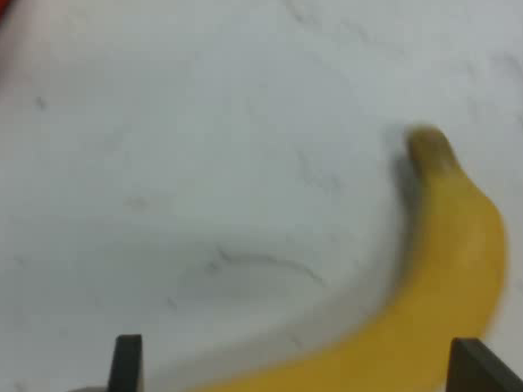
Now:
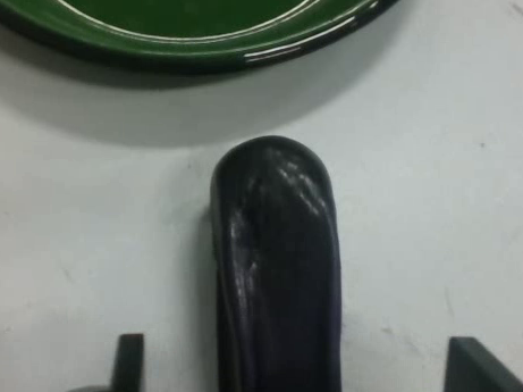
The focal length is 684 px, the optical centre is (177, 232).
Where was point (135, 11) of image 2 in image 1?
out of view
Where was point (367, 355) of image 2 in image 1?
[334, 42]
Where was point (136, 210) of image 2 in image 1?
out of view
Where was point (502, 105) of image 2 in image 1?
out of view
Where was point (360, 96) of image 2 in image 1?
out of view
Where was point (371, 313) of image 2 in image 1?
[343, 15]
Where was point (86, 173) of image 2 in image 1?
out of view
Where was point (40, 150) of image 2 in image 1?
out of view
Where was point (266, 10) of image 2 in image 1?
out of view
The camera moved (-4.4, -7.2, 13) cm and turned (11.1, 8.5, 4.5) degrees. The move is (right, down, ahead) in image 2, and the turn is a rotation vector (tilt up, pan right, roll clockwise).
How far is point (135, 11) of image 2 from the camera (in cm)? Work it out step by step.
In image 1: out of view, so can't triangulate
Estimated depth ≈ 28.3 cm
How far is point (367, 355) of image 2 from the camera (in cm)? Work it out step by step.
In image 1: (334, 42)
Lens distortion: small
Corrected for the turn = (334, 42) rotated by (-11.1, -8.5, -4.5) degrees = (217, 175)
Parallax in y = 175 − 355 = -180 px
Pixels from centre = 175 − 232 = -57 px
Depth = (focal length × move down − pixels from centre × move ahead) / parallax = (684 × (-7.2) − (-57) × 13) / (-180) = (-4924.8 − (-741)) / (-180) = -4183.8 / (-180) = 23.2 cm
